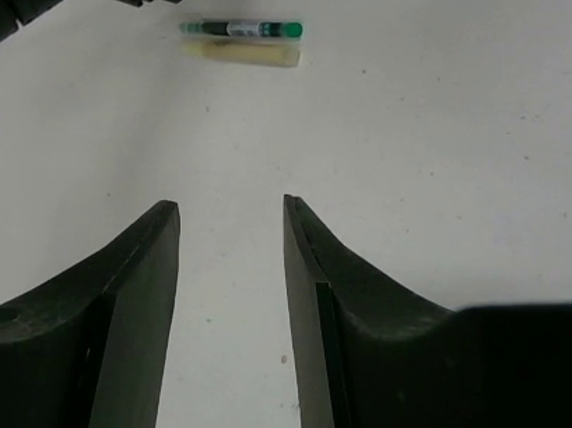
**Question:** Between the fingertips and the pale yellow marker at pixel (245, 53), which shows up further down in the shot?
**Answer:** the fingertips

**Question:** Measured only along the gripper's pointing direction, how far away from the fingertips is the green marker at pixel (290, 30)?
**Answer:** about 18.2 centimeters

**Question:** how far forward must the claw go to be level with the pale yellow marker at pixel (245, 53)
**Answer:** about 19.4 centimeters

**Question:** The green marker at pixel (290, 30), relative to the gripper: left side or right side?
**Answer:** right

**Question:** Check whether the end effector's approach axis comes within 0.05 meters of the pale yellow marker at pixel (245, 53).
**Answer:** no

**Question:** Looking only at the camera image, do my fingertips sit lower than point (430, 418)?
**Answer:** no

